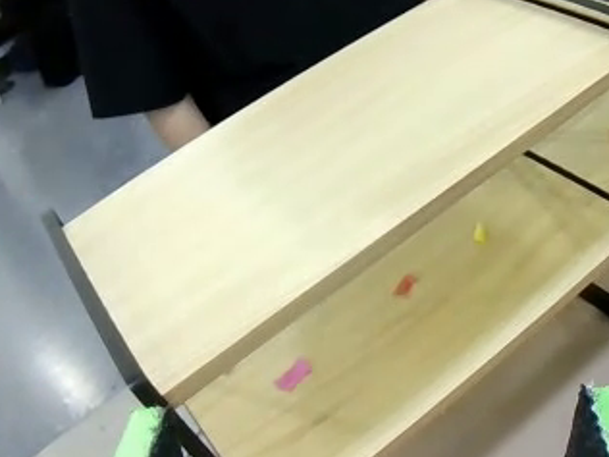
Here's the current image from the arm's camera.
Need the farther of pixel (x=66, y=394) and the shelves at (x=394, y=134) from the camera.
pixel (x=66, y=394)
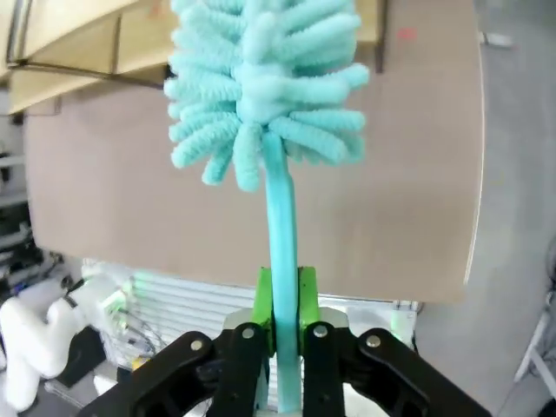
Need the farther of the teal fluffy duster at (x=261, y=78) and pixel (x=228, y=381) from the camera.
the teal fluffy duster at (x=261, y=78)
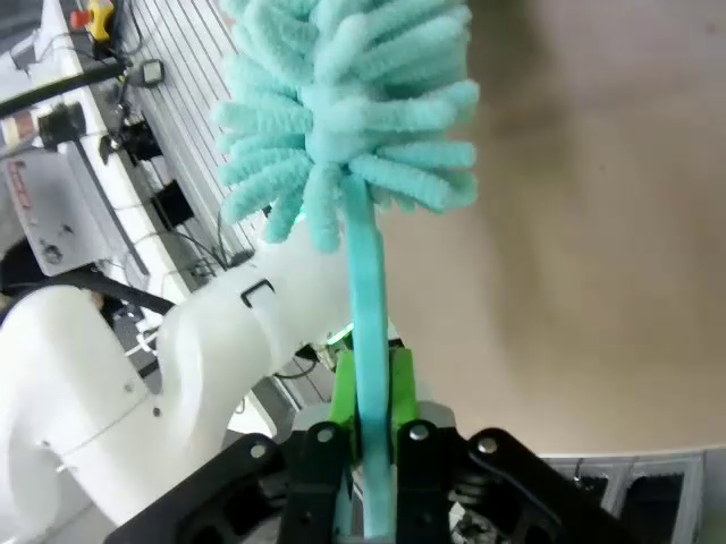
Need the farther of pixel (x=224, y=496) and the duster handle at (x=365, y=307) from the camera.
the duster handle at (x=365, y=307)
